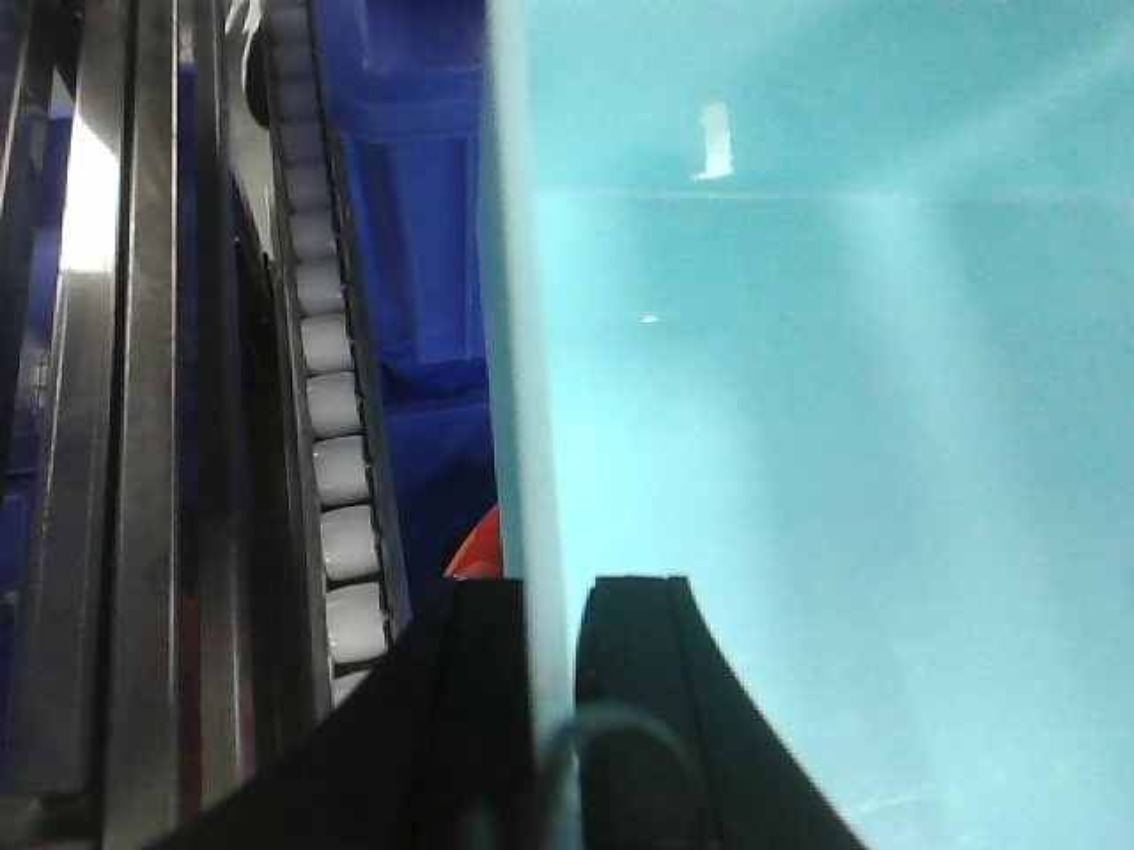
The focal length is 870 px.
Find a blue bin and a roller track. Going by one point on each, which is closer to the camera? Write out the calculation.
Blue bin: pixel (835, 409), depth ≈ 22.3 cm
Roller track: pixel (328, 388), depth ≈ 41.0 cm
Comparison: 22.3 < 41.0
Answer: blue bin
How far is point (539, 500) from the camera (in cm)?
10.8
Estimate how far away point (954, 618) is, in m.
0.211
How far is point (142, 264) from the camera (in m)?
0.411
